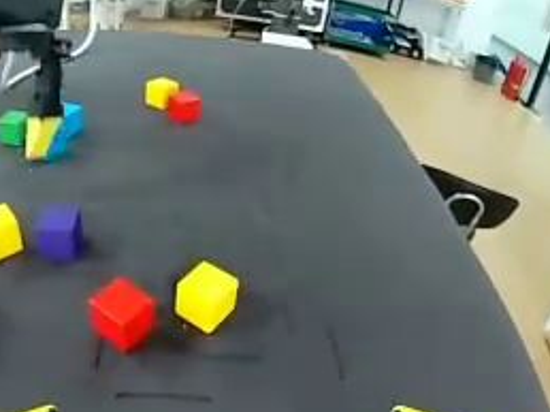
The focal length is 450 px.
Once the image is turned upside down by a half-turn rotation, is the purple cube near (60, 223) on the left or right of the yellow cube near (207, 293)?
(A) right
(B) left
A
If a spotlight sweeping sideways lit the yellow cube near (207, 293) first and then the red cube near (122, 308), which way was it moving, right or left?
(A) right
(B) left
B
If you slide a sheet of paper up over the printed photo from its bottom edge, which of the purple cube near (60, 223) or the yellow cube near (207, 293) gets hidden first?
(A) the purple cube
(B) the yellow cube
B
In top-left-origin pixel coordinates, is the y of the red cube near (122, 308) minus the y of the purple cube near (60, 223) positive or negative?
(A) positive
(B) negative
A
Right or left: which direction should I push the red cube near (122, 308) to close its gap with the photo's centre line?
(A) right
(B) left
A
